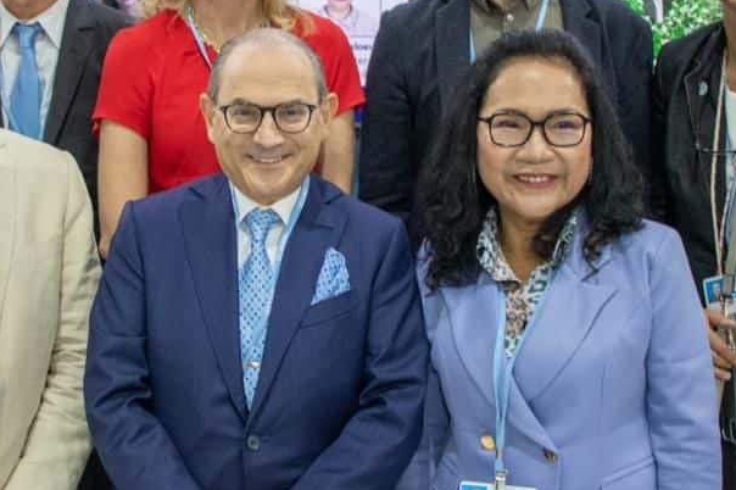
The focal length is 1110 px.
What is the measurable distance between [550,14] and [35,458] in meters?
1.46

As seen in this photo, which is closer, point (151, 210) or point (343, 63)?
point (151, 210)

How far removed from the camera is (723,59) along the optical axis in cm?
244

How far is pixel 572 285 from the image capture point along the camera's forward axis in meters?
1.93

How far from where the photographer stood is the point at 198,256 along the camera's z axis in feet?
6.25

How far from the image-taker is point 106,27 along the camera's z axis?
271 centimetres

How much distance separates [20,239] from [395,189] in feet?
2.77

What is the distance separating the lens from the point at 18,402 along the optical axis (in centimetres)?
200

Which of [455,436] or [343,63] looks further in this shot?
[343,63]

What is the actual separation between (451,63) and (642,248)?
0.68 meters

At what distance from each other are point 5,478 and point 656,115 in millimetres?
1580

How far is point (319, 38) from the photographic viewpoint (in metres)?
2.41

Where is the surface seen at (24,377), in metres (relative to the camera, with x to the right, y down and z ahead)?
(-0.62, 0.24, 2.01)

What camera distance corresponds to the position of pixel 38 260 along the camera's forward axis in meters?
2.03

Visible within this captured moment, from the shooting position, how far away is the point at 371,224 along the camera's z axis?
1953 mm

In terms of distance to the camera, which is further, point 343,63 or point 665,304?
point 343,63

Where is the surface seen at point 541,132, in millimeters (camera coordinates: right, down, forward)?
(297, -195, 1925)

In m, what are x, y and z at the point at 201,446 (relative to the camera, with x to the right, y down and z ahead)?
(-0.28, 0.33, 1.86)

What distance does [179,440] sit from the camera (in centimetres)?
188

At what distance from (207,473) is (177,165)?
2.45ft

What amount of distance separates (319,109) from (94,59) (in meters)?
0.93
